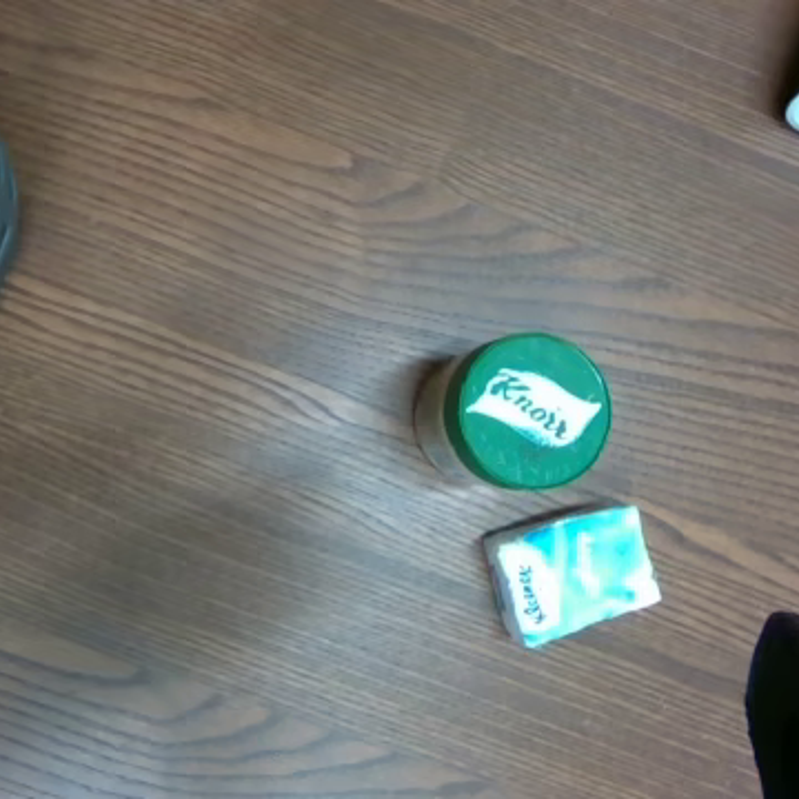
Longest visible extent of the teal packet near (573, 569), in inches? about 3.0 inches
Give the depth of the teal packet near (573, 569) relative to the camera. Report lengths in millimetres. about 350 millimetres
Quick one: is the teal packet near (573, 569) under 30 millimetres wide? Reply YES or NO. NO
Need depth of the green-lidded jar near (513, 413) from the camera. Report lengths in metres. about 0.294 metres
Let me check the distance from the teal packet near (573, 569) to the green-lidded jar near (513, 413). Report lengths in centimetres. about 10.4 centimetres
